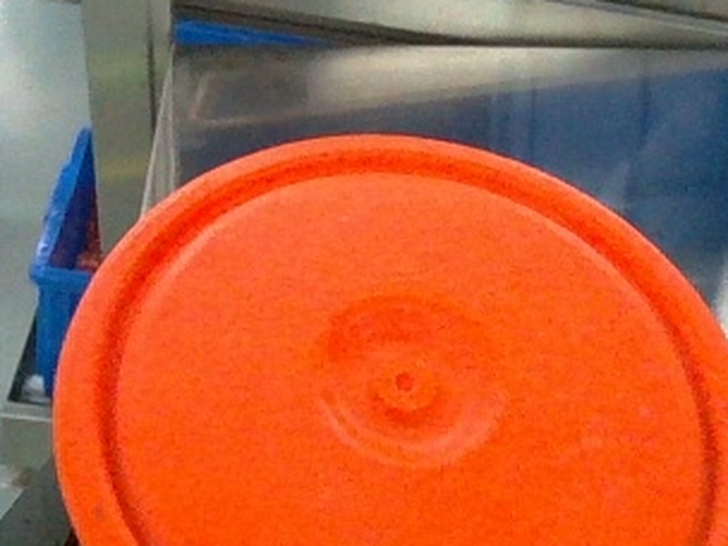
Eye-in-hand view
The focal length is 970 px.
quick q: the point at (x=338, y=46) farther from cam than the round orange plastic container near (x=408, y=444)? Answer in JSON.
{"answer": true}
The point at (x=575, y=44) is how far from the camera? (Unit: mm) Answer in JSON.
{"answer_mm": 769}
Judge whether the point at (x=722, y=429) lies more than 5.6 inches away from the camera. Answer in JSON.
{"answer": false}
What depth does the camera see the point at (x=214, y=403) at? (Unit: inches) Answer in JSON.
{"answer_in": 2.6}
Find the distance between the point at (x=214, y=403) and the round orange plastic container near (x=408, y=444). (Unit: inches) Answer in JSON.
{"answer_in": 0.5}
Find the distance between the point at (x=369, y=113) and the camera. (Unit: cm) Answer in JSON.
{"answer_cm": 62.9}
